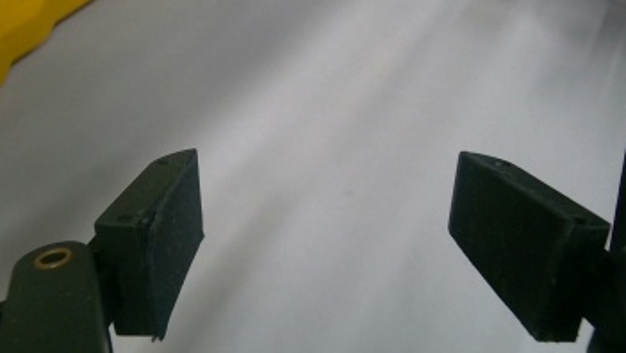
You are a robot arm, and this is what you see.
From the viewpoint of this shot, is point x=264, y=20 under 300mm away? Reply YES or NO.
YES
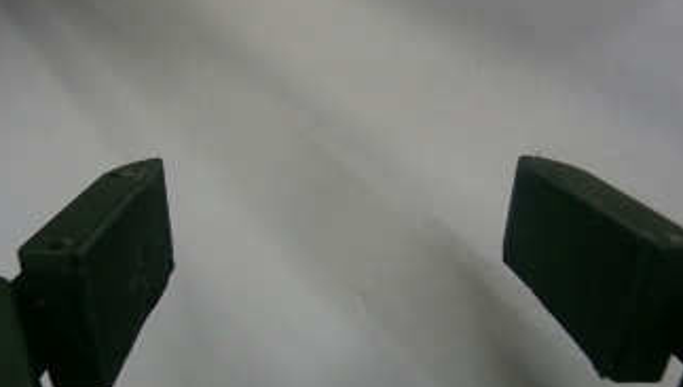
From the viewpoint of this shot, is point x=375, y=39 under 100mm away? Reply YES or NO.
NO
